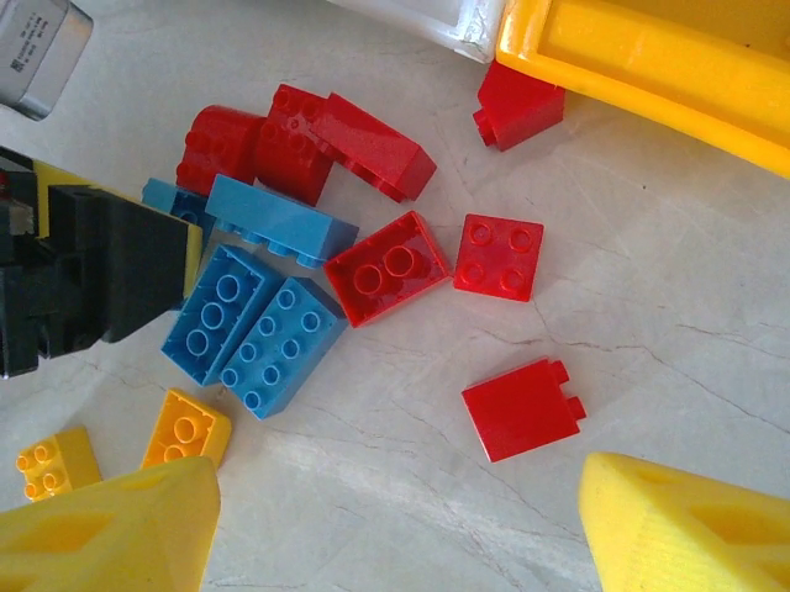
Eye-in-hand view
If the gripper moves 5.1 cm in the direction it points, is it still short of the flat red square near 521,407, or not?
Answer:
Yep
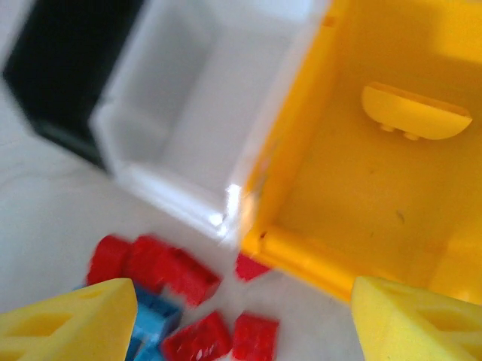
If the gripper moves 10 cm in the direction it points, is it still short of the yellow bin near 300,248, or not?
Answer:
Nope
